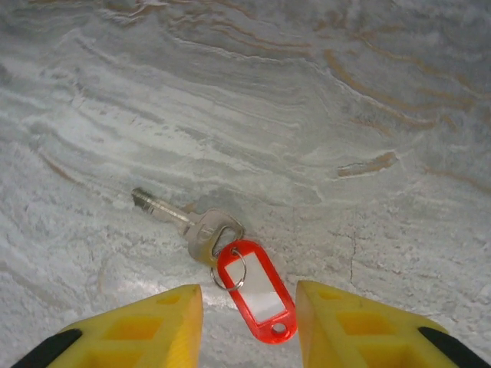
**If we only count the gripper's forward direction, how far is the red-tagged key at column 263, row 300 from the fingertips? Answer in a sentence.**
Measured along the approach axis, the fingertips are short of the red-tagged key at column 263, row 300 by 2.6 centimeters.

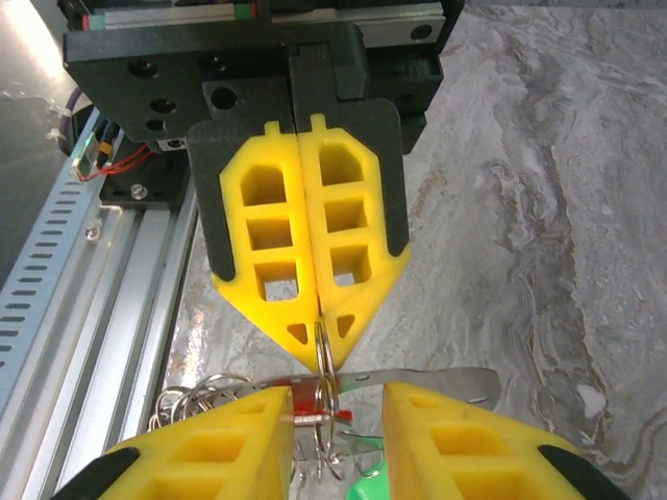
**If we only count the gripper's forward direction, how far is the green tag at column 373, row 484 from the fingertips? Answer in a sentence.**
Measured along the approach axis, the fingertips are short of the green tag at column 373, row 484 by 8.4 centimeters.

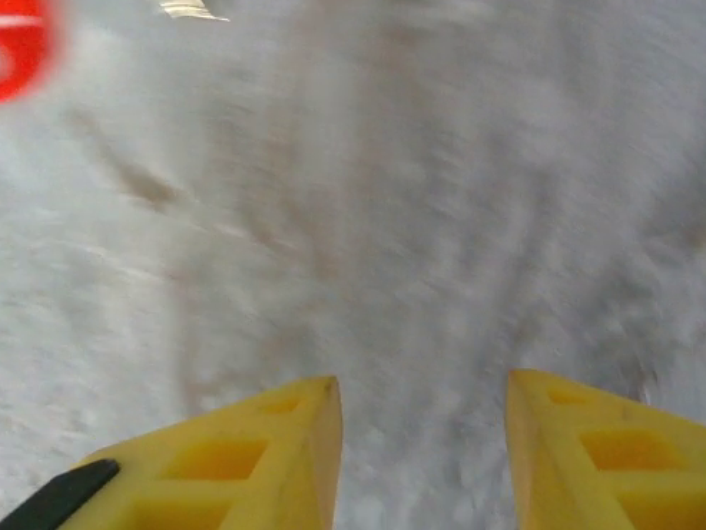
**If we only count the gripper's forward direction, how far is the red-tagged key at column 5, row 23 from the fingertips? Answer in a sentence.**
Measured along the approach axis, the fingertips are short of the red-tagged key at column 5, row 23 by 1.6 centimeters.

